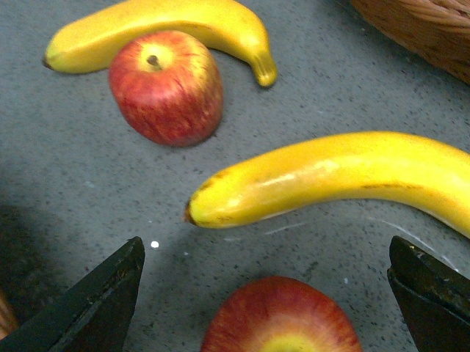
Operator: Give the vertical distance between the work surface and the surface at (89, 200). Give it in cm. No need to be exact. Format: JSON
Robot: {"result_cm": 0}
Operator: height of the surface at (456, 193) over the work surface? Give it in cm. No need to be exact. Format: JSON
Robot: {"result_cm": 3}
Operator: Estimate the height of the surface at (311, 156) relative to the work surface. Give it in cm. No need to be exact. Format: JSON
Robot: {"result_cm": 4}
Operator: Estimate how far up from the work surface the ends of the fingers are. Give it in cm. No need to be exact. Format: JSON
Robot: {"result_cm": 8}
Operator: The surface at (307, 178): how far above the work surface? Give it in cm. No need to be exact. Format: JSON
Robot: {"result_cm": 3}
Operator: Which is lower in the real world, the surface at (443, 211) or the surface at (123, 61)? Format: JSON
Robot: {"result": "surface at (443, 211)"}
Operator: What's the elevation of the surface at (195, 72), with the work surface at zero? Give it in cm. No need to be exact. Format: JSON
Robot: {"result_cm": 6}
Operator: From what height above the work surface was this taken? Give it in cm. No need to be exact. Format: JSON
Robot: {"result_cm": 18}
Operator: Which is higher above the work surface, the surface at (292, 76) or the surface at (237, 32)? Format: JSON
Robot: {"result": "surface at (237, 32)"}
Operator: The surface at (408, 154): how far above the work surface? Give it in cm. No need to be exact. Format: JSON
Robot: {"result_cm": 4}
